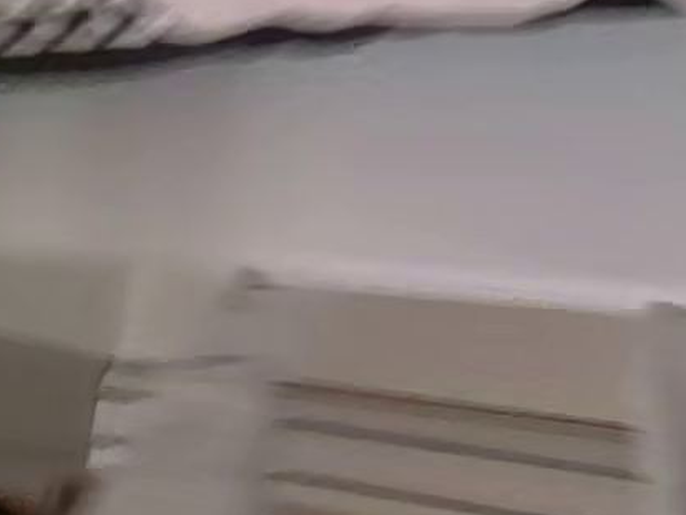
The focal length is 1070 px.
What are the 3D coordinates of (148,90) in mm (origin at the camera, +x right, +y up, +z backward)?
(-61, 52, -351)

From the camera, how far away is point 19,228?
1.209 feet

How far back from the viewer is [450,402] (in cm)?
74.2

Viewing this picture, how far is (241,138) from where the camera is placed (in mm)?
331

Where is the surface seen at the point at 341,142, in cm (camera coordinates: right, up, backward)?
(0.0, 3.2, -31.5)

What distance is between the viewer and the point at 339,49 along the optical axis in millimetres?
318

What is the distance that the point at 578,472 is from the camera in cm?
69.1

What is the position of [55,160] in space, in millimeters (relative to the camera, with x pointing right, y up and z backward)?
(-95, 31, -365)

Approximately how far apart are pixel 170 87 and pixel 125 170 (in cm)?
3.0

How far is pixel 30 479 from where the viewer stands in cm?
83.6

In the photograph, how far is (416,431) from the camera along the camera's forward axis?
2.462ft

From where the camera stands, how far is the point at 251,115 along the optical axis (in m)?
0.331

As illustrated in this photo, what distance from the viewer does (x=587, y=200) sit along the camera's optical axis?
0.912ft
